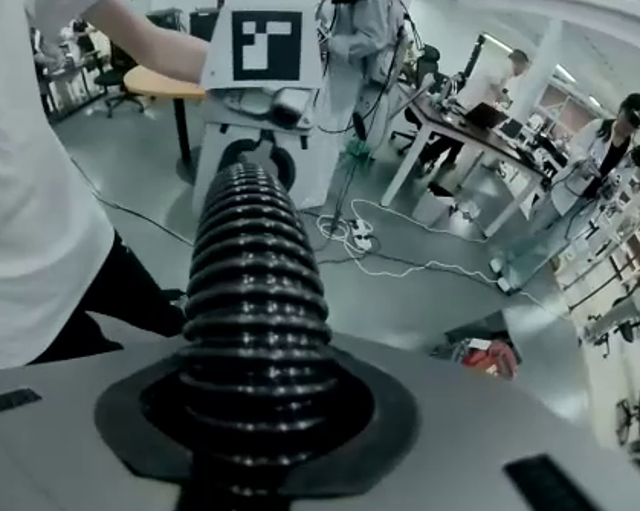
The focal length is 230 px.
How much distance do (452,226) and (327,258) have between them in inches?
48.98

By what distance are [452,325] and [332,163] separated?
123.4cm

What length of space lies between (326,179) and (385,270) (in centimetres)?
68.2

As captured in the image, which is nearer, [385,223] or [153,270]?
[153,270]

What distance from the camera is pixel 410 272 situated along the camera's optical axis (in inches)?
59.33

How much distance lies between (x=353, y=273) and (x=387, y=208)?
2.342 feet

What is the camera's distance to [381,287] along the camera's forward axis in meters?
1.38

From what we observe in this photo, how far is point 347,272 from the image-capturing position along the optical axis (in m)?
1.37

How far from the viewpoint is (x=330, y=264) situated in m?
1.37

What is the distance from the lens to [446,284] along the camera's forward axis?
1.54m

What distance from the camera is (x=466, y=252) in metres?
1.79

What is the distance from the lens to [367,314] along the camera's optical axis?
1.26m

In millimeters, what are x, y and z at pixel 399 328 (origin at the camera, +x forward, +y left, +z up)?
(1275, -433, -397)

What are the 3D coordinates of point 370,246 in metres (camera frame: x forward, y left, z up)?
(1.518, -0.323, 0.055)

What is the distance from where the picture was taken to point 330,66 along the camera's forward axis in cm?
87.2

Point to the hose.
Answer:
(249,264)
